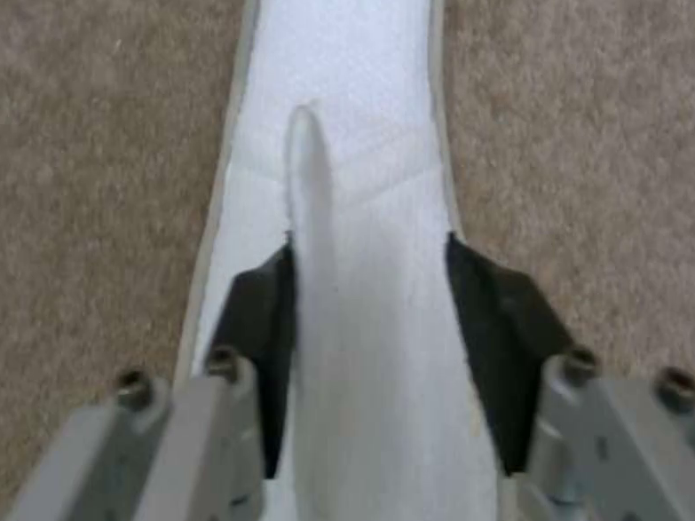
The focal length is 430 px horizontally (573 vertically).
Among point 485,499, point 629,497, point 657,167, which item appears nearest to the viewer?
point 629,497

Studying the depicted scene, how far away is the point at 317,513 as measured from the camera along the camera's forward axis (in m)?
0.141

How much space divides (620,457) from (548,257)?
118mm

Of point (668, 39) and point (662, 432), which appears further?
point (668, 39)

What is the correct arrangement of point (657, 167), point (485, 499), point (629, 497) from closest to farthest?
1. point (629, 497)
2. point (485, 499)
3. point (657, 167)

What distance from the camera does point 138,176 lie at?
0.622 feet

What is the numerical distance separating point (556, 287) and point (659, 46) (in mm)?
110

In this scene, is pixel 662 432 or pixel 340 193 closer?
pixel 662 432

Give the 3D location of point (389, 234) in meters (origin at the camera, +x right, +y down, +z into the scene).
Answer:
(0.016, -0.008, 0.169)

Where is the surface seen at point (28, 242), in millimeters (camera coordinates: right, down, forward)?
(-136, -6, 181)

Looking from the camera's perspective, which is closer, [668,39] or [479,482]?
[479,482]

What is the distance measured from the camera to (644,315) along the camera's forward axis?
0.544 ft

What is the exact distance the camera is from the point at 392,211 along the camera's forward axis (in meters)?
0.172

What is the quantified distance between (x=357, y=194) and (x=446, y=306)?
0.047m

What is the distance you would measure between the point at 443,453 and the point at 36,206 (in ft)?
0.612

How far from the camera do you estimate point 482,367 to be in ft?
0.350

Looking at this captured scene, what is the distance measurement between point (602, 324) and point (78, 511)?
0.171 m

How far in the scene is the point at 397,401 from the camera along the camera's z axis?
15.5 centimetres

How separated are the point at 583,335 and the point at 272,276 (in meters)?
0.123

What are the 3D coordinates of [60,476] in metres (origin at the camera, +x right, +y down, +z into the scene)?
(-0.042, 0.024, 0.062)

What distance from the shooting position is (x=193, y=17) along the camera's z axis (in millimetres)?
218

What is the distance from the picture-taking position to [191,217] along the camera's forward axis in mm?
183

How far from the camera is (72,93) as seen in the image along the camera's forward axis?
205mm
